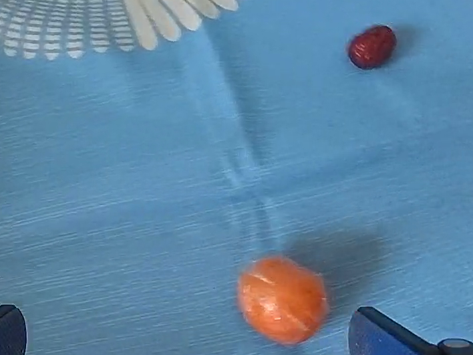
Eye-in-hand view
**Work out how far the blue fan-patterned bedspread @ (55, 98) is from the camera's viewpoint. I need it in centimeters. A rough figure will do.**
Around 27 centimeters.

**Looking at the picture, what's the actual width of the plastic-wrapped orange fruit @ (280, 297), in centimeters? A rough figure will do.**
Best guess: 4 centimeters.

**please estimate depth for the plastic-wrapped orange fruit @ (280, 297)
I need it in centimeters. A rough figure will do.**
The depth is 20 centimeters.

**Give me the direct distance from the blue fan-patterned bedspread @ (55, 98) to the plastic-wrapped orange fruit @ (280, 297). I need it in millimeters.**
163 millimeters

